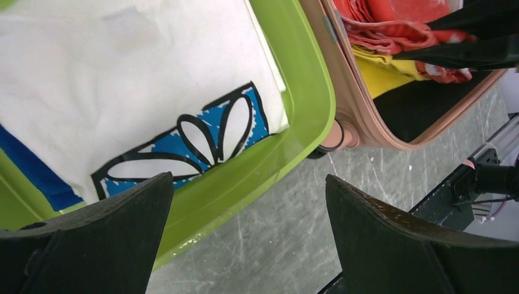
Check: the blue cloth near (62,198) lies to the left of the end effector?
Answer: Yes.
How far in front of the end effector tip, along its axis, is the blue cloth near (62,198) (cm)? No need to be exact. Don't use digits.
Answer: Four centimetres.
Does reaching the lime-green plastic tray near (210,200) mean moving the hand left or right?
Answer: Left.
